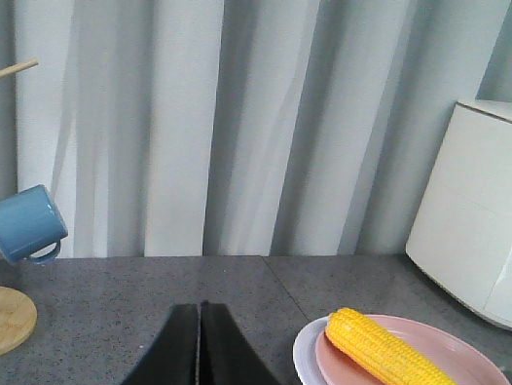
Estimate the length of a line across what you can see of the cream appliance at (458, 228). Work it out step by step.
Real size ≈ 31.0 cm
Opposite edges: (458, 101), (458, 300)
Size in the image = 300 - 101 = 199 px
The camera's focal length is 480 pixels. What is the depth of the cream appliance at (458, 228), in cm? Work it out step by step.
Depth = focal length * real size / size in the image = 480 * 31.0 / 199 = 74.8 cm
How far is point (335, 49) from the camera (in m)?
0.71
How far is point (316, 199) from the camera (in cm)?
80.7
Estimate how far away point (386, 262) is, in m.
0.86
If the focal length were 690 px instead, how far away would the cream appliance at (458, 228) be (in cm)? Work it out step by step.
Depth = focal length * real size / size in the image = 690 * 31.0 / 199 = 107.5 cm
